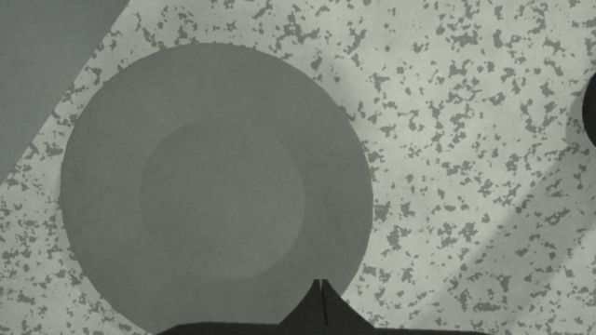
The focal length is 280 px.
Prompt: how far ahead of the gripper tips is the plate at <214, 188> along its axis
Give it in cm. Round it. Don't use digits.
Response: Ten centimetres

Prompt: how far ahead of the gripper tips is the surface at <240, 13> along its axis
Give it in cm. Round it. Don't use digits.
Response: Ten centimetres

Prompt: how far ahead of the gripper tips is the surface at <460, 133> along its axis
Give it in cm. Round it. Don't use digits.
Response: Ten centimetres

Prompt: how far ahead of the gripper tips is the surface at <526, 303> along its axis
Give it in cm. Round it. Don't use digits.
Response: Ten centimetres

